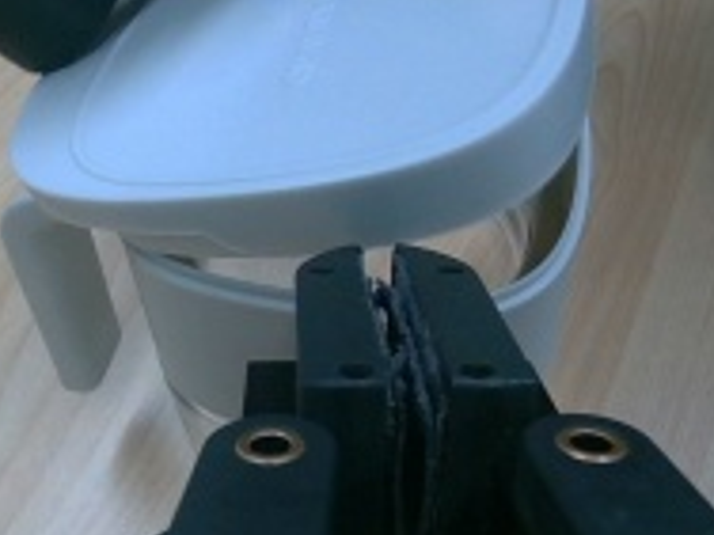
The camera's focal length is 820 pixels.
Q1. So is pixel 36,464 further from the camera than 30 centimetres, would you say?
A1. no

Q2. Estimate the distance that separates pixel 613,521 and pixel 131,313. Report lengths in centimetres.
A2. about 20.5 centimetres

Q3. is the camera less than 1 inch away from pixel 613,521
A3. no

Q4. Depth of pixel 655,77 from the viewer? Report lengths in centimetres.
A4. about 31.7 centimetres

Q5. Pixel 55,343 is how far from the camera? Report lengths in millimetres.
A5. about 209 millimetres

